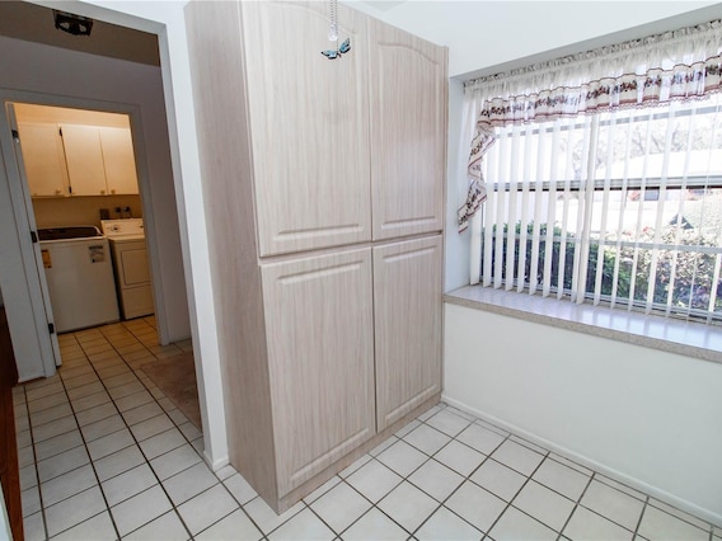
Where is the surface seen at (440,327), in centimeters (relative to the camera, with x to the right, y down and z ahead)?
(50, 35, 233)

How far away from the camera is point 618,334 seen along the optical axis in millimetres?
1648

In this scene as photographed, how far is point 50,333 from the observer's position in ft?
9.96

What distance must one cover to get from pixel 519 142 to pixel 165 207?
3043 mm

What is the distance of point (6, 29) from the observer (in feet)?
8.14

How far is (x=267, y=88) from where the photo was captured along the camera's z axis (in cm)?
135

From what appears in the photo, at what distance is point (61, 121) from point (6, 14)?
8.72 feet

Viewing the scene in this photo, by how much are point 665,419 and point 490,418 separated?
0.87m

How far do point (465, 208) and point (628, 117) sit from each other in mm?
900

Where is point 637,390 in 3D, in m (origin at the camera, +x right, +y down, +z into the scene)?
(1.23, 0.53, 1.64)

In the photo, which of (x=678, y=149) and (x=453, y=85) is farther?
(x=453, y=85)

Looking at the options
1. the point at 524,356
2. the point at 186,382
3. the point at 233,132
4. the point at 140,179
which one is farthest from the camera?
the point at 140,179

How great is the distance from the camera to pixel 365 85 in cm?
166

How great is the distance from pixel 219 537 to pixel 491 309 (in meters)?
1.66

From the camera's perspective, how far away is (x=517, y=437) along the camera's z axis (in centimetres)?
210

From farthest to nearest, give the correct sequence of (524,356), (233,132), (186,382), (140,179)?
1. (140,179)
2. (186,382)
3. (524,356)
4. (233,132)

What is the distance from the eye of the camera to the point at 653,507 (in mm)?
1606

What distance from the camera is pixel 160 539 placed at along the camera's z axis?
1.54 m

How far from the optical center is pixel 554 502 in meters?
1.65

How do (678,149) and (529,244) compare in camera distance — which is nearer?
(678,149)

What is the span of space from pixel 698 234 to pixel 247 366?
2.04m

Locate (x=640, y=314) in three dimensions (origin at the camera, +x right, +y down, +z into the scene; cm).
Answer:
(137, 21, 182)

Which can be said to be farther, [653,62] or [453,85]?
[453,85]
